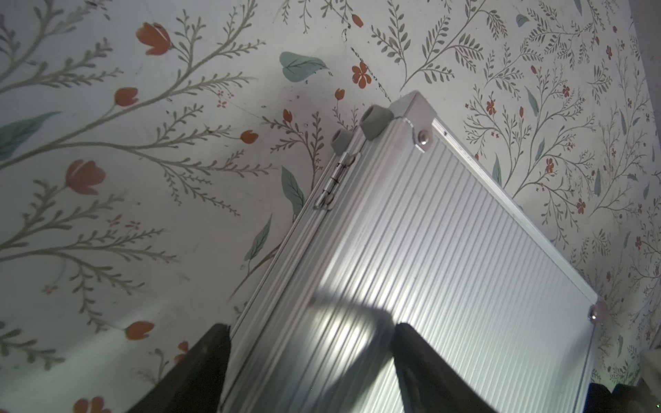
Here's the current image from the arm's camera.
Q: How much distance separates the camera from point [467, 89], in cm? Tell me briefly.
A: Roughly 21.5 centimeters from the viewpoint.
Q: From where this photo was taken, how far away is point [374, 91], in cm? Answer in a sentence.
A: That's 17.7 centimeters.
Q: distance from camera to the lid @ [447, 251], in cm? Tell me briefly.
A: 10.7 centimeters from the camera.
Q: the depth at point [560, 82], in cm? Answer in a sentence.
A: That's 27.1 centimeters.
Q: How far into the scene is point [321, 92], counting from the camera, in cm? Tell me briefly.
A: Somewhere near 16.1 centimeters.
